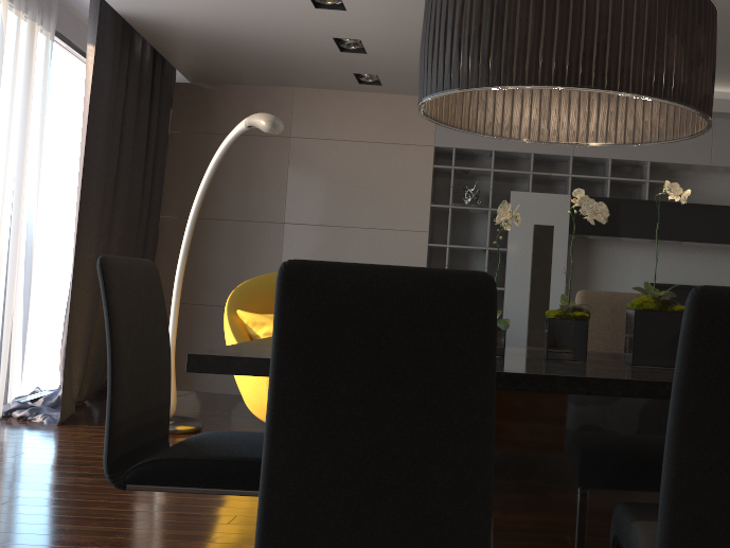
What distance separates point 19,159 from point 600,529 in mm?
4669

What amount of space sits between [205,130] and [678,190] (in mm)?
6045

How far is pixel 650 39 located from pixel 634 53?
0.18ft

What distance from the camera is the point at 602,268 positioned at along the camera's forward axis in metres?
7.75

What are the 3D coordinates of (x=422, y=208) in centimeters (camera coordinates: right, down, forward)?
(46, -53, 757)

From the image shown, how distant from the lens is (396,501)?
1625mm

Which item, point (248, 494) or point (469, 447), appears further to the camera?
point (248, 494)

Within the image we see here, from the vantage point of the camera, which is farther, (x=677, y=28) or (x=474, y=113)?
(x=474, y=113)

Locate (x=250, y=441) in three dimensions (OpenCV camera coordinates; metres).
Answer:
(-0.30, 0.45, 2.62)

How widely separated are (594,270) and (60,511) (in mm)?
5081

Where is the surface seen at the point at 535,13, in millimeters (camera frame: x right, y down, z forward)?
(393, -607, 2126)

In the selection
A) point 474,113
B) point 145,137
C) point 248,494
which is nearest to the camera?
point 248,494

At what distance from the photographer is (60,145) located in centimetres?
695

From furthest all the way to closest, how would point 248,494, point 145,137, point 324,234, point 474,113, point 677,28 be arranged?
point 324,234, point 145,137, point 474,113, point 248,494, point 677,28

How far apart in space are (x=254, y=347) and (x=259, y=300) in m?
3.61

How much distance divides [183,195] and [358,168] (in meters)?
1.45

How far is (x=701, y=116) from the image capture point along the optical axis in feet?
7.37

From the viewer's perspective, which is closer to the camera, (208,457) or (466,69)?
(466,69)

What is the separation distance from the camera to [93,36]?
5994 mm

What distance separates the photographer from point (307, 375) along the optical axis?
5.36 ft

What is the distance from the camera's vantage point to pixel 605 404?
7.94 feet

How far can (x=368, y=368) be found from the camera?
1614 millimetres

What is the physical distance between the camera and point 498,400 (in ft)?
8.06
